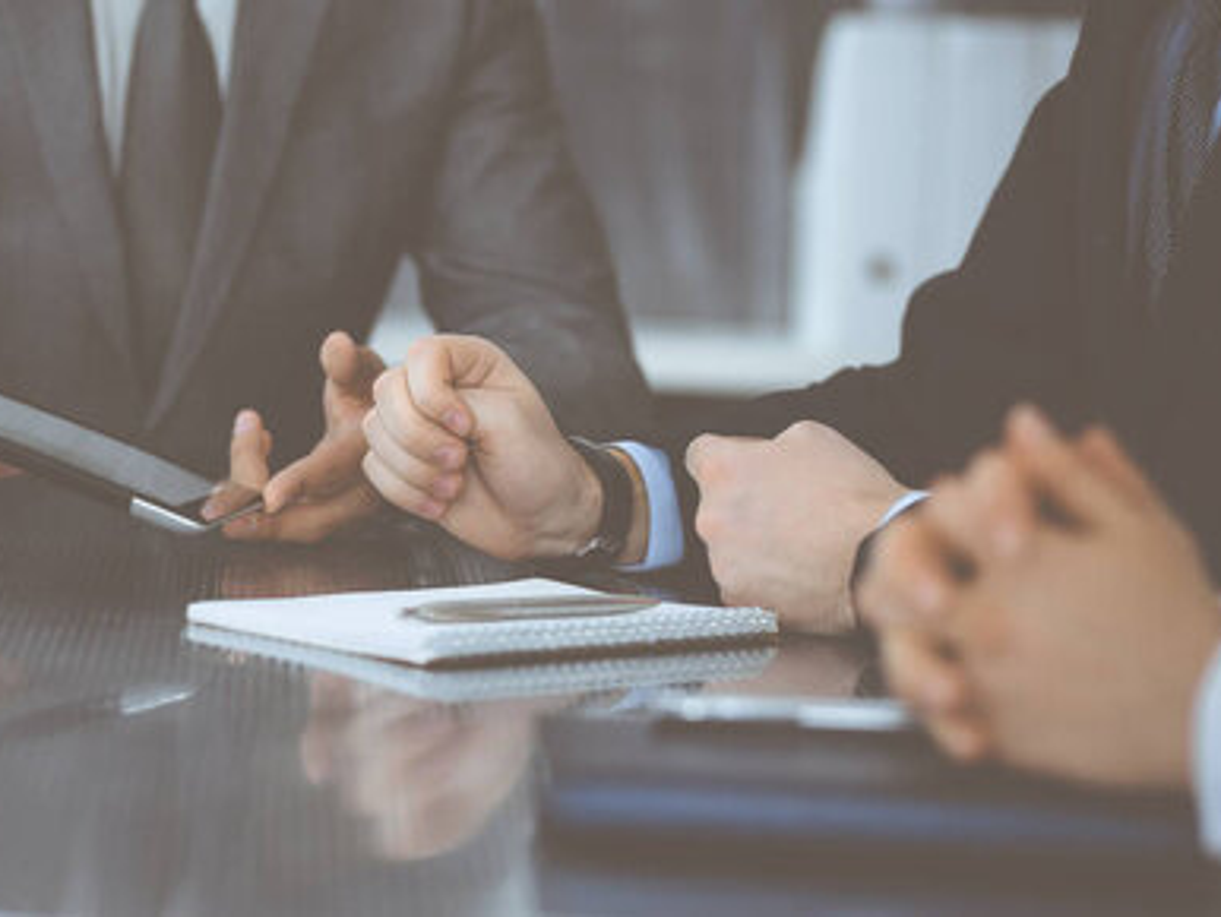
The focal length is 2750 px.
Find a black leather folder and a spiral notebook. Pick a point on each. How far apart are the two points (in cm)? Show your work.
Black leather folder: pixel (833, 801), depth ≈ 97.1 cm
Spiral notebook: pixel (485, 637), depth ≈ 123.8 cm
Offset in the image plane ≈ 11.4 cm
Depth offset = 123.8 - 97.1 = 26.7 cm
Total distance = √(offset in the image plane² + depth offset²) = √(11.4² + 26.7²) = 29.0 cm
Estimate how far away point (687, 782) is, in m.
0.972
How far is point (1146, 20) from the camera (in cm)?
167.6
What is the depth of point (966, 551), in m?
1.019
